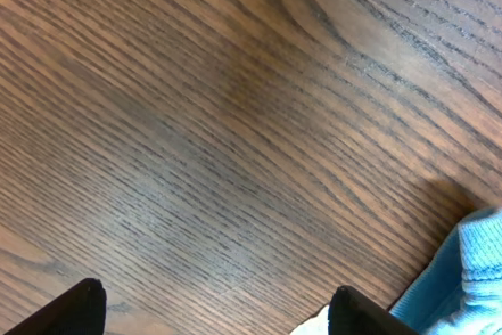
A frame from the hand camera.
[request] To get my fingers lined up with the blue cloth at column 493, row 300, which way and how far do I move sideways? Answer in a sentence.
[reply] Taken left-right from the claw, the blue cloth is located 9.6 cm to the right.
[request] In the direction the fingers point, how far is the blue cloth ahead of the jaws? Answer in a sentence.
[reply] Along the gripper's pointing direction, the blue cloth lies ahead of the fingertips by 2.4 cm.
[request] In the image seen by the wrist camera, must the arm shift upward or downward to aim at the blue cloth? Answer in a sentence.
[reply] Pointing the TCP at the blue cloth means moving it in the image down.
